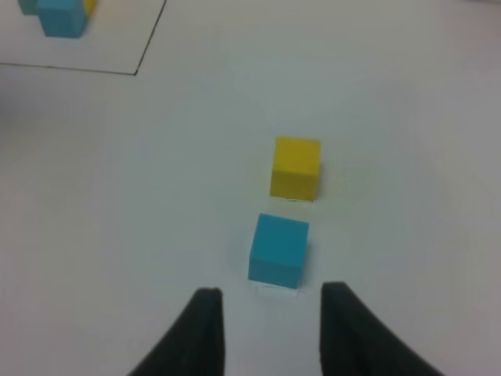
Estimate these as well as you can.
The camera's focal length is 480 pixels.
gripper opening for the yellow block at (296, 167) (cm): 4.1
the sky-blue block at (278, 248) camera depth (cm): 36.6
viewer distance to the yellow block at (296, 167) (cm): 41.3
the sky-blue block at (278, 248) / the yellow block at (296, 167) distance (cm): 8.2
